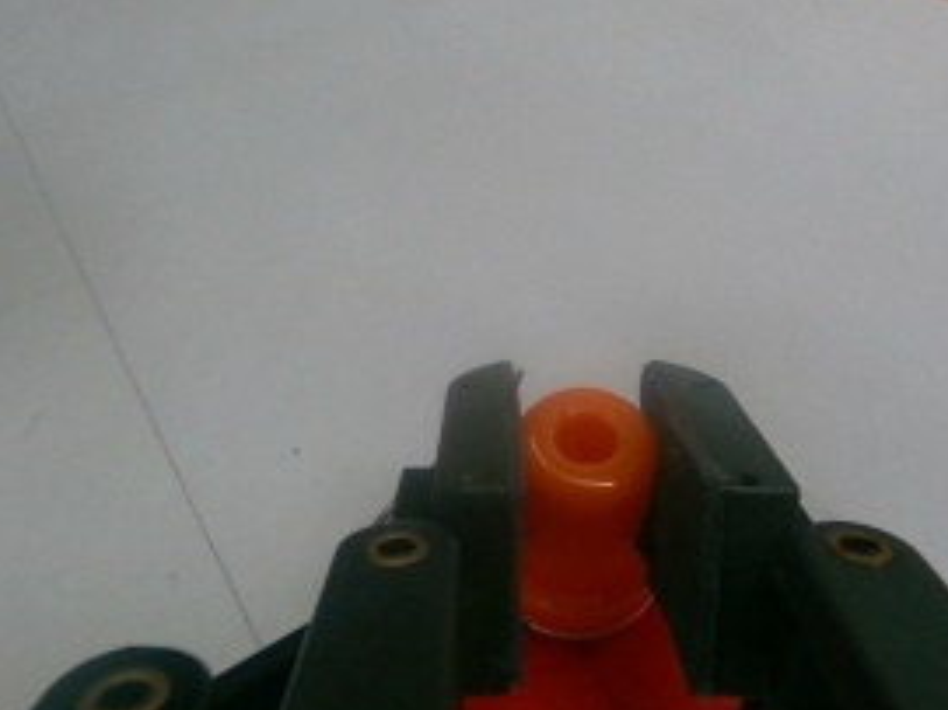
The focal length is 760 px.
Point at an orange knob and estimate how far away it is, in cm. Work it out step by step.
Location: (589, 438)
Endpoints: (586, 638), (592, 390)
Span in pixels = √((592 - 586)² + (638 - 390)²) = 248 px
Actual span ≈ 3.1 cm
Depth = focal length × actual span / span in pixels = 760 × 3.1 / 248 = 9.5 cm
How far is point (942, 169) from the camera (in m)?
0.204
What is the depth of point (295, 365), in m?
0.165
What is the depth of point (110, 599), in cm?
13.0
